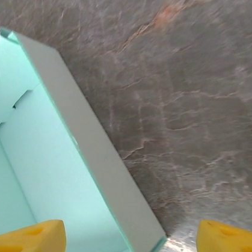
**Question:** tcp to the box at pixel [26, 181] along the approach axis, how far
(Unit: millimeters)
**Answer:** 95

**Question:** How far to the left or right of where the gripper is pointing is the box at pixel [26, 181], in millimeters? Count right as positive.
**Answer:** -88

